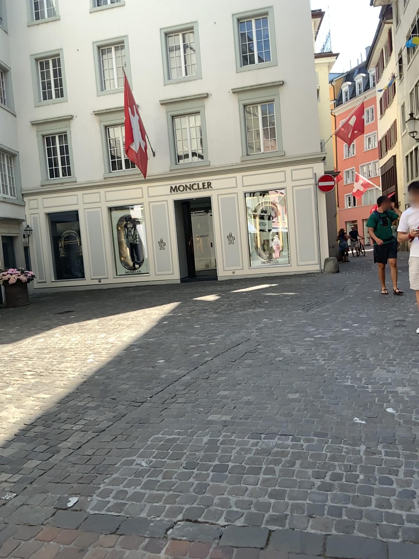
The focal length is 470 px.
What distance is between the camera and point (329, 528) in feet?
6.86

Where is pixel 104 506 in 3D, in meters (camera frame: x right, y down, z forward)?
(-0.55, 1.20, 2.45)

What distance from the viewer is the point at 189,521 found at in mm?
2240

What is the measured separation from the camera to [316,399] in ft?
12.0

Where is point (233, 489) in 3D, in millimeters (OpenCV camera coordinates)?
(123, 1120, 2475)

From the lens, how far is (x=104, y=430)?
3465mm

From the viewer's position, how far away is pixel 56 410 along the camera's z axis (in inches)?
157

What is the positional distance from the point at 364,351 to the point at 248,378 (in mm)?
1289

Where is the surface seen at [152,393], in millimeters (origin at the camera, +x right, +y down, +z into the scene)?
(-526, 1051, 4258)

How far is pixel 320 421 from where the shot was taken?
323 centimetres

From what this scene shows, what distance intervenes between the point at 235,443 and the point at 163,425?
26.1 inches

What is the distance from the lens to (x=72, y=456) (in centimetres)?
308

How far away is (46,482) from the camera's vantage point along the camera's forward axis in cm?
278

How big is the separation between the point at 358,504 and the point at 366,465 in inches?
15.5

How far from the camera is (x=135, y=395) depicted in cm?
423
